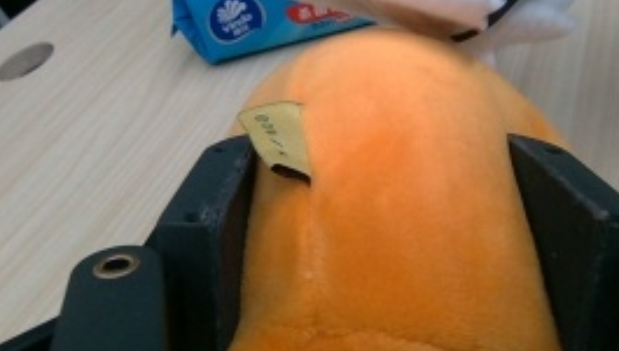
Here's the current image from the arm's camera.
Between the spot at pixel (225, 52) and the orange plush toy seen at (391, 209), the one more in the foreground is the orange plush toy seen at (391, 209).
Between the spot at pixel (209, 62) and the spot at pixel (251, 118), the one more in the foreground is the spot at pixel (251, 118).
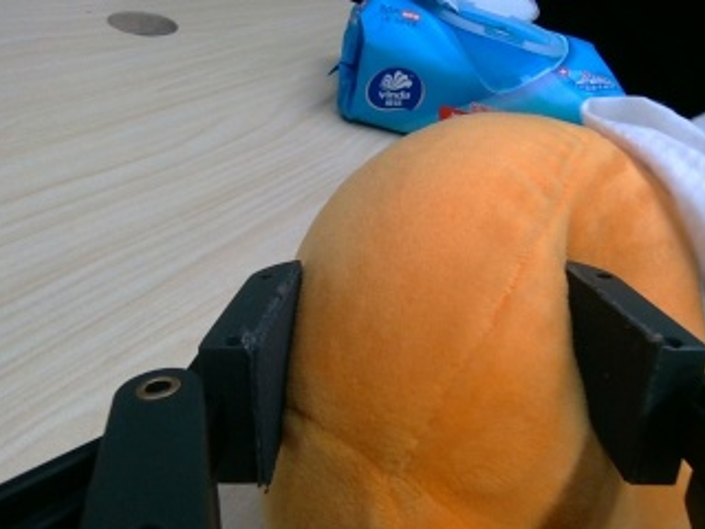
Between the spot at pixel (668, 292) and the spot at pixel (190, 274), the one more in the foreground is the spot at pixel (668, 292).
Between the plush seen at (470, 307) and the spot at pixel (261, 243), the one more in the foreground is the plush seen at (470, 307).
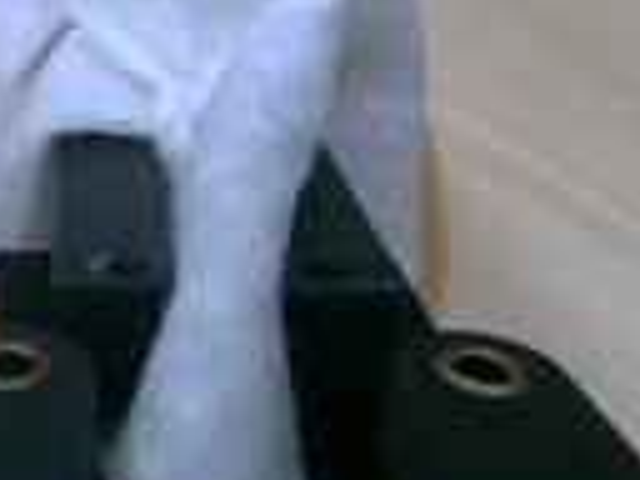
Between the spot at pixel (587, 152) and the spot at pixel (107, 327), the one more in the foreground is the spot at pixel (107, 327).
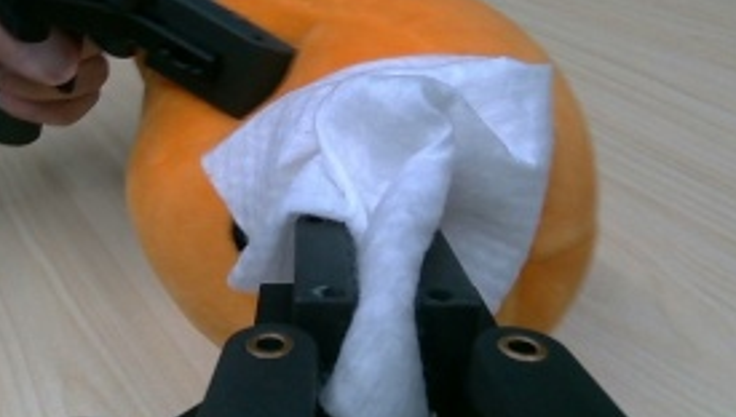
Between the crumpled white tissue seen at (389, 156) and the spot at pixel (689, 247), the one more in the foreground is the crumpled white tissue seen at (389, 156).
